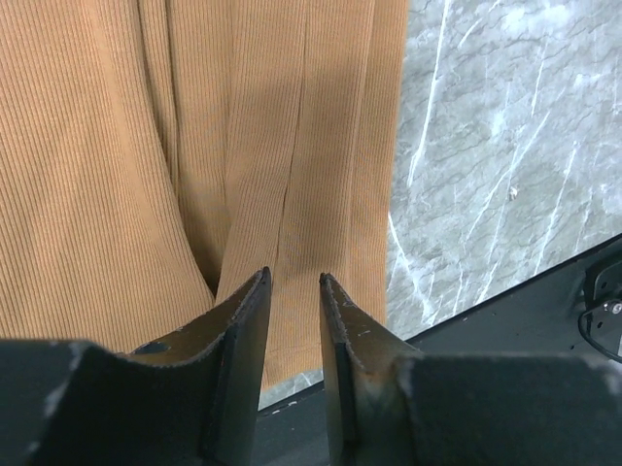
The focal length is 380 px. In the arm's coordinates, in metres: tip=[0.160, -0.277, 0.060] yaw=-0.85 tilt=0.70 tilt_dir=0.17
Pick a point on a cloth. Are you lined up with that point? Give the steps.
Cloth: pixel (192, 145)
Going straight down, the gripper lands at: (265, 250)
Error right in the image ≈ -0.028 m
Error up in the image ≈ 0.050 m
Image right, in the arm's axes = (cos(yaw), sin(yaw)) = (cos(-0.85), sin(-0.85)) = (0.660, -0.751)
Image up, in the arm's axes = (-sin(yaw), cos(yaw)) = (0.751, 0.660)
Move = error right × image right + error up × image up = -0.028 × (0.660, -0.751) + 0.050 × (0.751, 0.660) = (0.019, 0.054) m
Target = tip + move = (0.160, -0.277) + (0.019, 0.054) = (0.179, -0.223) m
Distance to move = √(0.019² + 0.054²) = 0.057 m
Lined up (within 0.02 m)? 0.057 ≥ 0.02, so no
